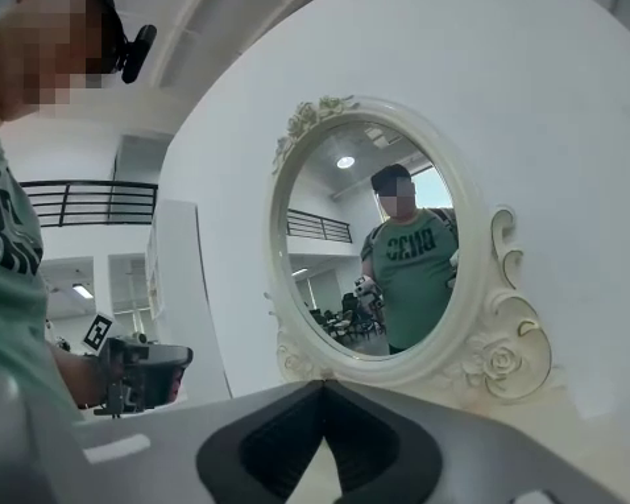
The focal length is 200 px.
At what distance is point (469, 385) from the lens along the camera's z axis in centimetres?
23.4

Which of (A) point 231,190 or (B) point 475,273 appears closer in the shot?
(B) point 475,273

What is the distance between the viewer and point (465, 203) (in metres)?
0.264

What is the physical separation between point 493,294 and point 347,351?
1.099ft

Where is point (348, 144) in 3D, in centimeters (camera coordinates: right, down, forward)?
(7.8, -26.2, 46.2)

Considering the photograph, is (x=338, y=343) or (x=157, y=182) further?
(x=157, y=182)

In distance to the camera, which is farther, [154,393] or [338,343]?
[338,343]

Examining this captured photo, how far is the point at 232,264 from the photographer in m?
0.819

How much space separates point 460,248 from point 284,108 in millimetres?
646

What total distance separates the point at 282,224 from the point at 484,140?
0.514 meters

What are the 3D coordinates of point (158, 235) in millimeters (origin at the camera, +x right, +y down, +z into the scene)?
(-892, -119, 1003)

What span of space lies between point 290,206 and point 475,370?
583 mm

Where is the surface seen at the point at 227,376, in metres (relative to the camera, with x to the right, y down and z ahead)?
(-0.519, 0.700, 0.967)

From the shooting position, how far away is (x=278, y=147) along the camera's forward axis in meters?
0.541

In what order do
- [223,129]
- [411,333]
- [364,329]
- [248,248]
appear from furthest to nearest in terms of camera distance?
[223,129], [248,248], [364,329], [411,333]

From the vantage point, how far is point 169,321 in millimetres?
886

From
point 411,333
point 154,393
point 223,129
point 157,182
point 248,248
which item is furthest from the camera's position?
point 157,182

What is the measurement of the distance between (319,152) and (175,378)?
576 mm

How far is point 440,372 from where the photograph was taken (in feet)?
0.890

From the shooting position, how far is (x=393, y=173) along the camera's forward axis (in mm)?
386

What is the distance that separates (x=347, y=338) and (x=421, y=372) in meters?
0.191

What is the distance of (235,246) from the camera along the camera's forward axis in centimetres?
79.9

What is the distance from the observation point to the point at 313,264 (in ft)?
1.734
